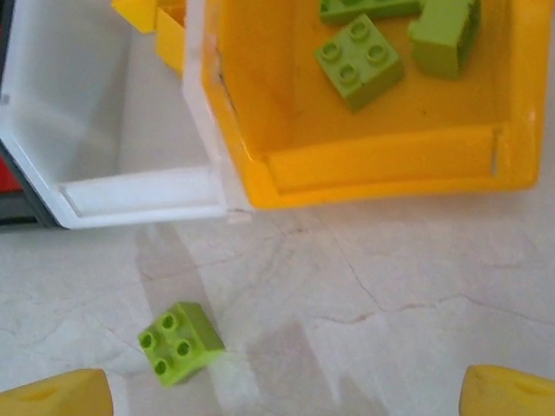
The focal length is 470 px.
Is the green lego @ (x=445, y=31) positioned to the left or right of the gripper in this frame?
The green lego @ (x=445, y=31) lies to the gripper's right.

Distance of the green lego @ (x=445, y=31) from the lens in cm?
From the viewpoint of this photo, the green lego @ (x=445, y=31) is 19.4 centimetres away.

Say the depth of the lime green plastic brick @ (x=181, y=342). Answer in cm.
From the viewpoint of this photo, the lime green plastic brick @ (x=181, y=342) is 22.9 centimetres away.

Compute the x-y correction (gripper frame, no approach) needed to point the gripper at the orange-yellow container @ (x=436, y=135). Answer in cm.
You point straight at the orange-yellow container @ (x=436, y=135) after moving 5.9 centimetres right and 2.2 centimetres up.

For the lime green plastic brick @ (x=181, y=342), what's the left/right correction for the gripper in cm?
Relative to the jaws, the side-to-side position of the lime green plastic brick @ (x=181, y=342) is 4.9 centimetres left.

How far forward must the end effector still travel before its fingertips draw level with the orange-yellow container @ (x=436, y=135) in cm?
Moving straight along its axis, the tool tip reaches the level of the orange-yellow container @ (x=436, y=135) after 10.5 centimetres.

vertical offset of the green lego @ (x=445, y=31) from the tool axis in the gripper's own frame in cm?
In the wrist camera image, the vertical offset of the green lego @ (x=445, y=31) from the gripper's pointing line is 5.7 centimetres up.

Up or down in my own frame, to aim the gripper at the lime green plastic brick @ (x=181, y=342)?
In the gripper frame, pointing straight at the lime green plastic brick @ (x=181, y=342) requires the gripper to move down.

